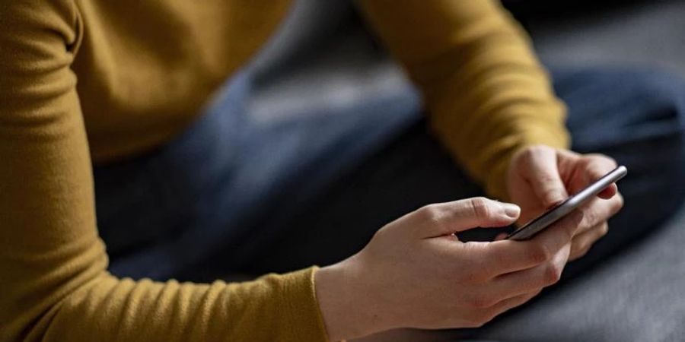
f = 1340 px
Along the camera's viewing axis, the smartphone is 111.0 centimeters out.
